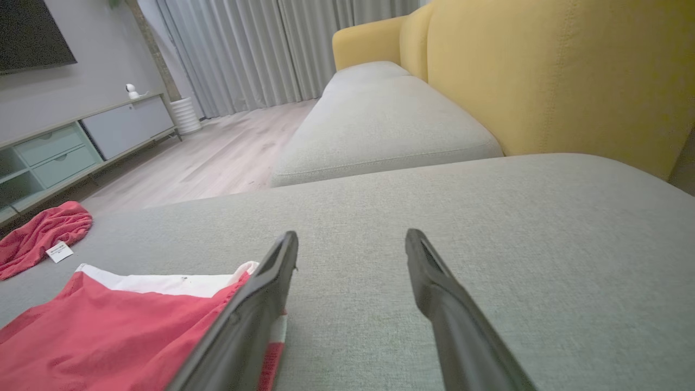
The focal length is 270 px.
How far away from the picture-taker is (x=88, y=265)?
1.102ft

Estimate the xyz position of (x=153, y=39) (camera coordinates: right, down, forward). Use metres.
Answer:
(-2.072, -1.902, 2.755)

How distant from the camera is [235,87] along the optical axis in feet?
11.676

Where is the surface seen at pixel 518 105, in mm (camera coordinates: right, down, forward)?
(350, -231, 541)

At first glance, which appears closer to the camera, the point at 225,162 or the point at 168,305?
the point at 168,305

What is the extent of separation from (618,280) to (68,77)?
10.874 ft

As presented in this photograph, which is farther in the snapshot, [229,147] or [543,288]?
[229,147]

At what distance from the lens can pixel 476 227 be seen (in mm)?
274

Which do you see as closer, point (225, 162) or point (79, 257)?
point (79, 257)

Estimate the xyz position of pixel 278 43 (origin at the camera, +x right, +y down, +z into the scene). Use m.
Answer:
(-0.858, -2.145, 3.253)

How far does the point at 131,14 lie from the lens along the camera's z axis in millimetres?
2637

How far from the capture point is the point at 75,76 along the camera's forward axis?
209.4cm

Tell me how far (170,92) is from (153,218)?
131.08 inches

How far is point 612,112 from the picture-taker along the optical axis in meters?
0.446

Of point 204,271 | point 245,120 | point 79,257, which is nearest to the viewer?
point 204,271

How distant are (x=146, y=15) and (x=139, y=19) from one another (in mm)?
375

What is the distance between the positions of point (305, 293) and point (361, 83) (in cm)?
137.4

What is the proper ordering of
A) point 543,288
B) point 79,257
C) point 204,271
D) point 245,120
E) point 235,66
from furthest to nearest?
point 235,66, point 245,120, point 79,257, point 204,271, point 543,288

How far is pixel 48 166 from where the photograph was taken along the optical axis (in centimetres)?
160.5

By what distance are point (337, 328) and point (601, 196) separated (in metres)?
0.328

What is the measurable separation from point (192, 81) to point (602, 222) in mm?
4431

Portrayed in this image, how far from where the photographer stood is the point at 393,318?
20.6cm

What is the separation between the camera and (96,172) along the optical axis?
227.7cm
